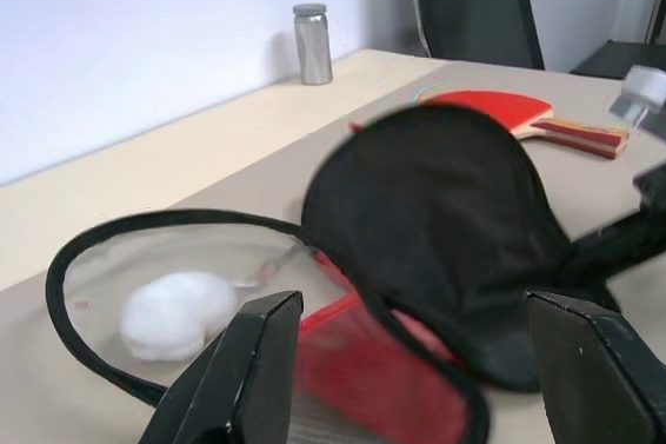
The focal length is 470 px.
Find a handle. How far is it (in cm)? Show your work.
Position in the image: (605, 141)
Edge pixels: (543, 131), (625, 145)
Apparent size = √((625 − 543)² + (145 − 131)²) = 83 px
Actual size ≈ 8.9 cm
Depth = focal length × actual size ÷ apparent size = 470 × 8.9 ÷ 83 = 50.4 cm
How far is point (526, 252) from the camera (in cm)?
32.7
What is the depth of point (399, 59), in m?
0.876
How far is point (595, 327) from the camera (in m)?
0.076
